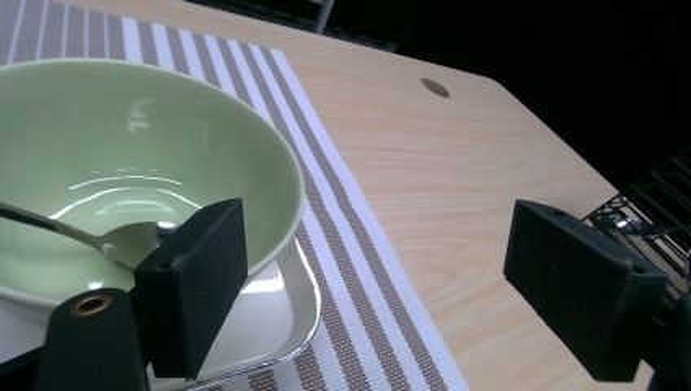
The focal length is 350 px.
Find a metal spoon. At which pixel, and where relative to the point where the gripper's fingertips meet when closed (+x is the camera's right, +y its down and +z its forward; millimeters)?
(98, 238), offset (-101, 10, 17)

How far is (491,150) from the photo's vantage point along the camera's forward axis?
1.454 feet

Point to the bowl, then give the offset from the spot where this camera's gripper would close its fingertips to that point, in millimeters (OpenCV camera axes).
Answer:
[123,153], offset (-116, -26, 55)

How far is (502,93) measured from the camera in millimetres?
661

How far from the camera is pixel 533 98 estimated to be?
1.476 m

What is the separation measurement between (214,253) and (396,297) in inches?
6.42

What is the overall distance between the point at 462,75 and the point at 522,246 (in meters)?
0.611

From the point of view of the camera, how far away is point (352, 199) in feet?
0.870

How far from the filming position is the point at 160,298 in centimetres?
6.3

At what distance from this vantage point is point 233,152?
0.179 m

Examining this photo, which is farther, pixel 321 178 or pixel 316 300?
pixel 321 178

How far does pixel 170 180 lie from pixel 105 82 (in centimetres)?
5.4

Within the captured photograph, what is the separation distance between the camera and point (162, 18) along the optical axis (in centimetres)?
33.3

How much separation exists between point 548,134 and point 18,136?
26.33 inches

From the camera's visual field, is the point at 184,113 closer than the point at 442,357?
Yes

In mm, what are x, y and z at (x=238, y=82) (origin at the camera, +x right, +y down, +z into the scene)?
(-93, -100, 311)

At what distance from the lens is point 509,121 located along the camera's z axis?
560mm

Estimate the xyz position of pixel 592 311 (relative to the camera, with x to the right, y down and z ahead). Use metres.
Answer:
(0.050, 0.024, 0.070)

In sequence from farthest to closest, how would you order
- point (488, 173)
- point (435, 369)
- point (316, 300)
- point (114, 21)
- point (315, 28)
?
point (315, 28) > point (488, 173) > point (114, 21) > point (435, 369) > point (316, 300)
